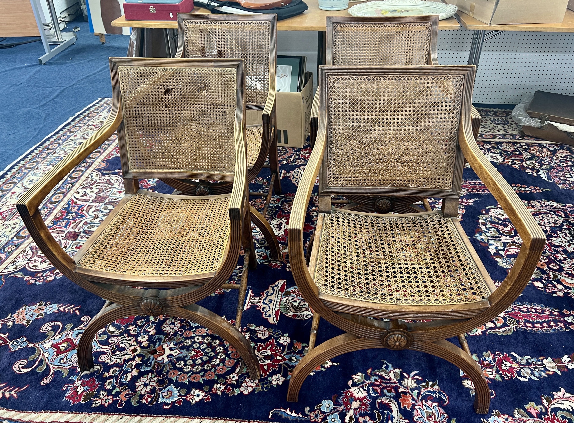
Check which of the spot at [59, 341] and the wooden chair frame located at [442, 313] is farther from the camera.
the spot at [59, 341]
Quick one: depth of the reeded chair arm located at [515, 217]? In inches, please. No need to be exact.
53 in
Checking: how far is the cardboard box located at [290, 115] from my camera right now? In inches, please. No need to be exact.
109 in
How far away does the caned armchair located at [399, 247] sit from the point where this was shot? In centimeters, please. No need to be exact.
162 cm
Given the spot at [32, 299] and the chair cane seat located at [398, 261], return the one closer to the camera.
the chair cane seat located at [398, 261]
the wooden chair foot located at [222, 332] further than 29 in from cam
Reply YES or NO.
YES
